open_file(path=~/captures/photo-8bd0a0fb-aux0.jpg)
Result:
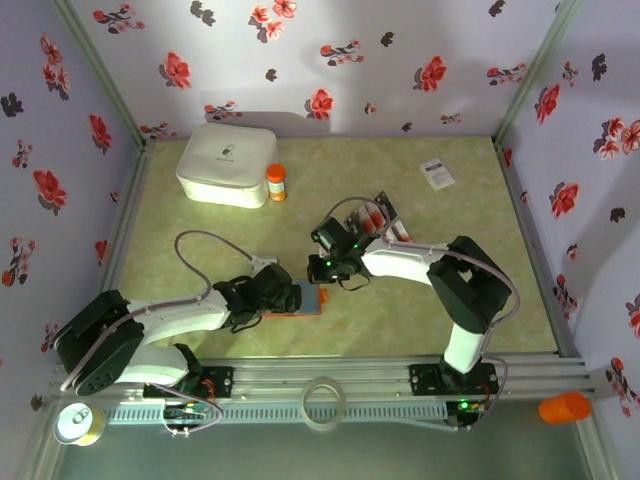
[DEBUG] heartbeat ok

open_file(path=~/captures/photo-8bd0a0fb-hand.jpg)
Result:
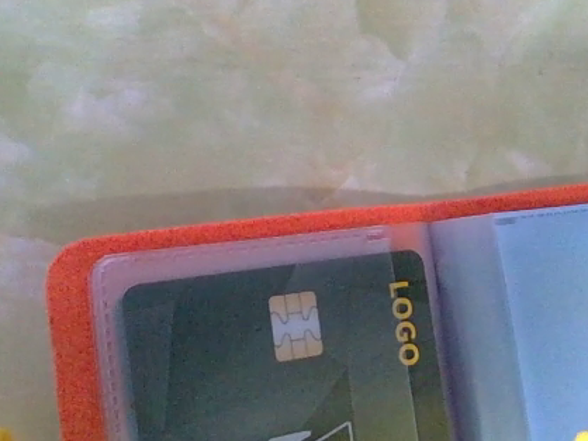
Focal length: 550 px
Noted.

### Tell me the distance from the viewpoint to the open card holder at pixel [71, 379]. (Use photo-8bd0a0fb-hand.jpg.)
3.6 inches

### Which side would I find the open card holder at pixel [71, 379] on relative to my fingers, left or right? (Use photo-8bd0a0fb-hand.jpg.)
left

